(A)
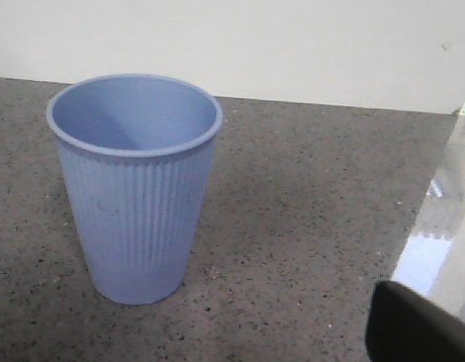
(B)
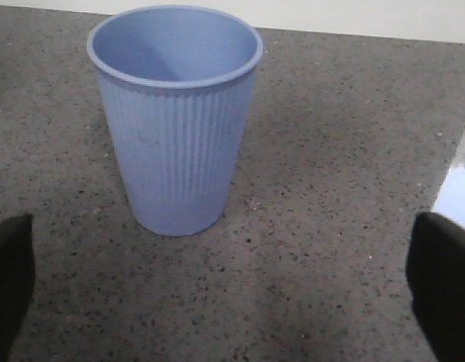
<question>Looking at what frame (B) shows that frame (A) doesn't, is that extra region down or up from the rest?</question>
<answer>Down</answer>
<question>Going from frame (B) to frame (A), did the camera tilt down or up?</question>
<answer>Up</answer>
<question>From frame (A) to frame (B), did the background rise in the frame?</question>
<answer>Yes</answer>
